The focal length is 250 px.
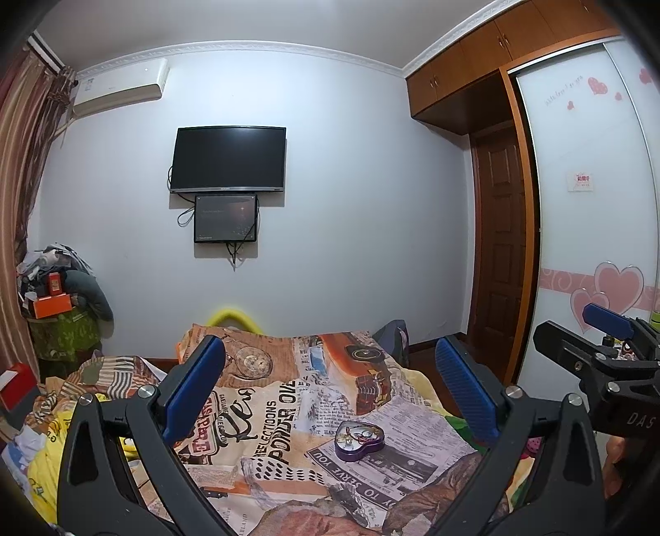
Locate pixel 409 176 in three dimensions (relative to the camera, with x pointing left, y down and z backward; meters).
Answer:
(-0.634, -0.721, -1.883)

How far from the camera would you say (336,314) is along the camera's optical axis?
1.78m

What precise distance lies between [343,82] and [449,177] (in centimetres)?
123.9

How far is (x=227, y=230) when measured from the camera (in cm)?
142.0

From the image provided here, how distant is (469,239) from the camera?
7.035 ft

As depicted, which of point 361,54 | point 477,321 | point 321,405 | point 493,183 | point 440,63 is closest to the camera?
point 321,405

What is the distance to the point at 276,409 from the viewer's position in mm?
513

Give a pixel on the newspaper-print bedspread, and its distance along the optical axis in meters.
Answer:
(268,412), 0.500 meters

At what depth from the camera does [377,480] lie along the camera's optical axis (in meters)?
0.31

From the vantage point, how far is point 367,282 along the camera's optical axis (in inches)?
72.39

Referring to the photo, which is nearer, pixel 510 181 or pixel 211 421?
pixel 211 421

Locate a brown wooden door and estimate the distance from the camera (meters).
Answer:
[501, 248], 1.789 meters

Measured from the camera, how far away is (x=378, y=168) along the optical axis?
178.3 cm

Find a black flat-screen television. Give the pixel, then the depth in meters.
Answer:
(229,159), 1.377 meters

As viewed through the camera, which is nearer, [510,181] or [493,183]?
[510,181]

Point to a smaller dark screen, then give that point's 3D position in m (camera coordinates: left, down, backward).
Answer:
[226, 219], at (0.628, -0.282, -1.410)

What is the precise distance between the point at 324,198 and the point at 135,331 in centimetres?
161.4

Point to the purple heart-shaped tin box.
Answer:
(359,440)

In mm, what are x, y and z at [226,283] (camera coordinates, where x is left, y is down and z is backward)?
(666, 107, -1514)

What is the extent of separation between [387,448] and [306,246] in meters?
1.38

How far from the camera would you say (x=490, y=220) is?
1895 millimetres

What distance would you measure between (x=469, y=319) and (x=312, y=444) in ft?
7.29
